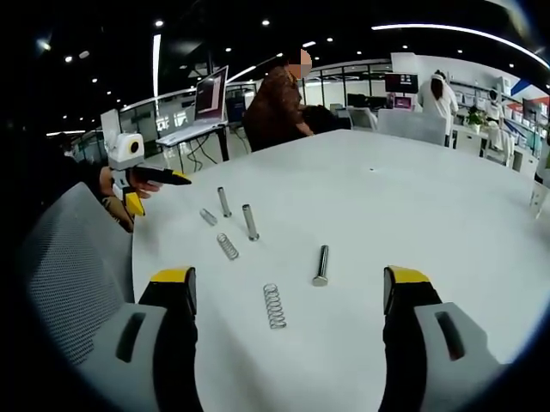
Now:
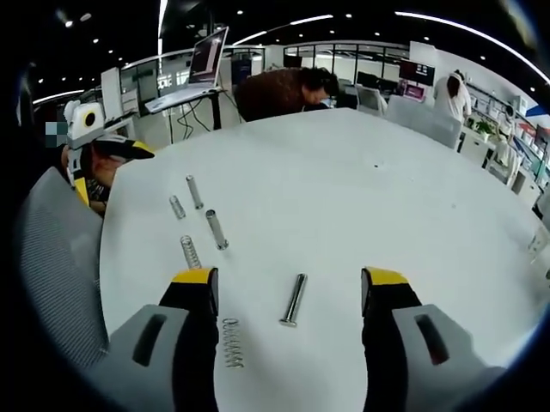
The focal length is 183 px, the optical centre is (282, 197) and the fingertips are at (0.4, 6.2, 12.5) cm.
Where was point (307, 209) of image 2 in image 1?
[320, 206]
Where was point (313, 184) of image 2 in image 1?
[322, 190]
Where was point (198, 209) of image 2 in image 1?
[226, 216]
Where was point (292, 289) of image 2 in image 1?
[319, 256]
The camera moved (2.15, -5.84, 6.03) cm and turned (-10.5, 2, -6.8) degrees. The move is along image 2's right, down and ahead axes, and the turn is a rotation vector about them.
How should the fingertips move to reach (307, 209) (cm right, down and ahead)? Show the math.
Match in image 1: (320, 206)
Lens distortion: small
With the camera's turn undone = (320, 206) rotated by (10.5, -2, 6.8) degrees = (314, 177)
Disparity in y = 177 - 209 = -32 px
Pixels from centre = 177 - 197 = -20 px
Depth = (focal length * move down - pixels from centre * move ahead) / disparity = (183 * (-5.84) - (-20) * 6.03) / (-32) = (-1068.72 - (-120.6)) / (-32) = -948.12 / (-32) = 29.6 cm
Right of the camera = (x - centre x) * depth / focal length = (307 - 282) * 29.6 / 183 = 4.0 cm
Down from the camera = (y - centre y) * depth / focal length = (209 - 197) * 29.6 / 183 = 1.9 cm
Offset = (right, down, depth) - fingertips = (4.0, 1.9, 29.6) - (0.4, 6.2, 12.5) = (3.6, -4.3, 17.1) cm
Would the fingertips close on that exact spot? no
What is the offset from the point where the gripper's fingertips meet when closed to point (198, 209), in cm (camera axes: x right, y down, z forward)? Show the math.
Match in image 1: (226, 216)
Lens distortion: small
With the camera's turn undone = (226, 216) rotated by (10.5, -2, 6.8) degrees = (219, 175)
Disparity in y = 175 - 209 = -34 px
Pixels from centre = 175 - 197 = -22 px
Depth = (focal length * move down - pixels from centre * move ahead) / disparity = (183 * (-5.84) - (-22) * 6.03) / (-34) = (-1068.72 - (-132.66)) / (-34) = -936.06 / (-34) = 27.5 cm
Right of the camera ~ -13.8 cm
Down from the camera ~ 1.9 cm
Offset = (right, down, depth) - fingertips = (-13.8, 1.9, 27.5) - (0.4, 6.2, 12.5) = (-14.2, -4.3, 15.0) cm
Would the fingertips close on that exact spot? no
